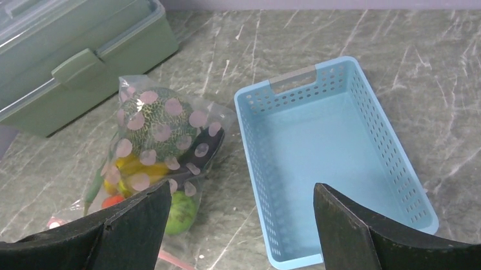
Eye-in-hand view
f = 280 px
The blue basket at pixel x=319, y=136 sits 50.0 centimetres from the camera.
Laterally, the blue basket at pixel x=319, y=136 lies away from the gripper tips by 12.3 centimetres to the right.
